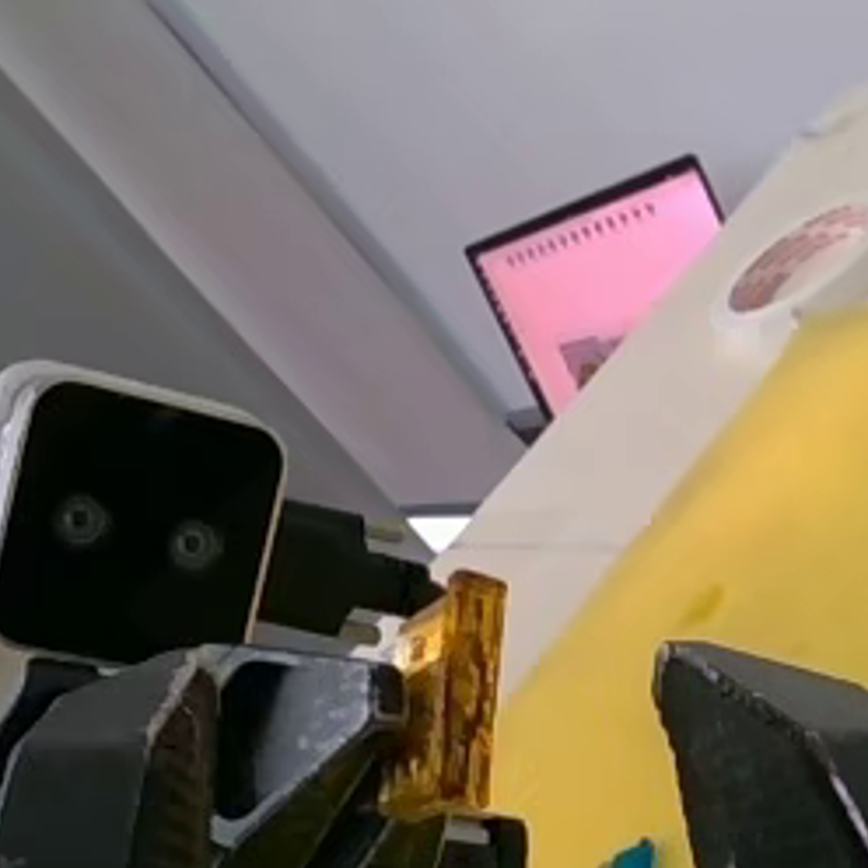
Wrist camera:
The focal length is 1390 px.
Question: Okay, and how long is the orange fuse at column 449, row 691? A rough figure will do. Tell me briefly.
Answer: It comes to about 19 mm.

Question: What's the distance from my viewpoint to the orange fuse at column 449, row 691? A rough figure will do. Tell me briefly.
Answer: Roughly 111 mm.

